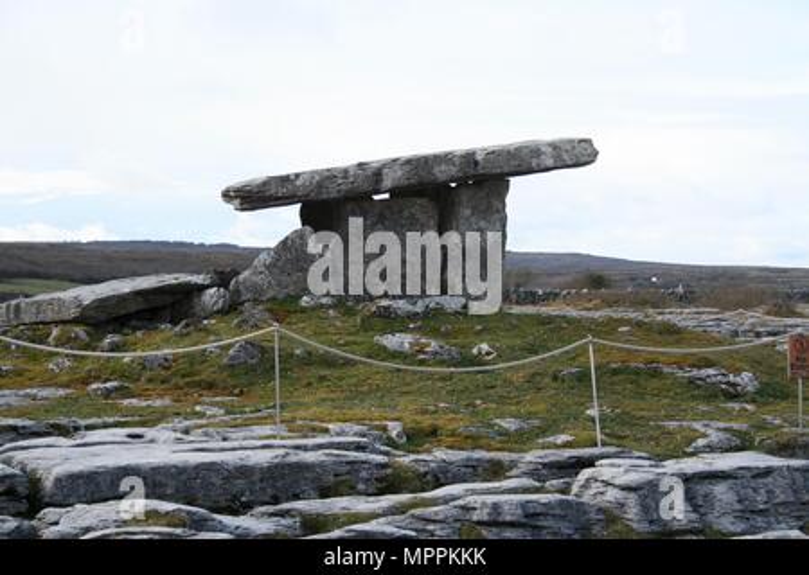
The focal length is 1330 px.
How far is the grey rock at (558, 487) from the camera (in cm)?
1643.8
